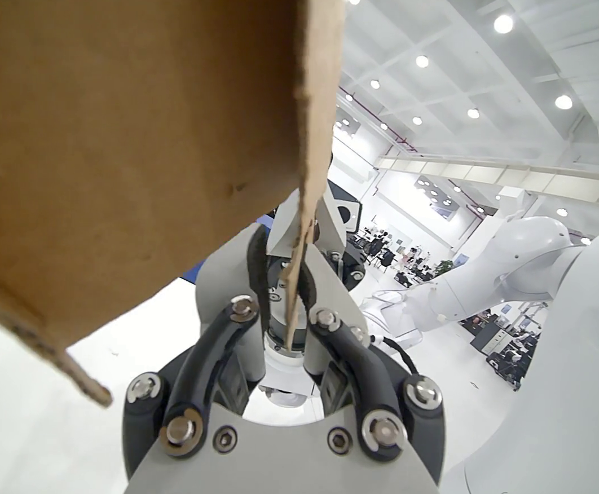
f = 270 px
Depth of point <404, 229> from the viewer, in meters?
around 7.402 meters

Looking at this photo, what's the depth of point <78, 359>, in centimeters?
around 34.2 centimeters

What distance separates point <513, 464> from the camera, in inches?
around 12.5 inches

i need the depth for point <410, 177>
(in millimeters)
around 7364 millimeters

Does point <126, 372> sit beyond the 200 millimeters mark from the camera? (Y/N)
Y

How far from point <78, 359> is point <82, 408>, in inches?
around 3.0 inches

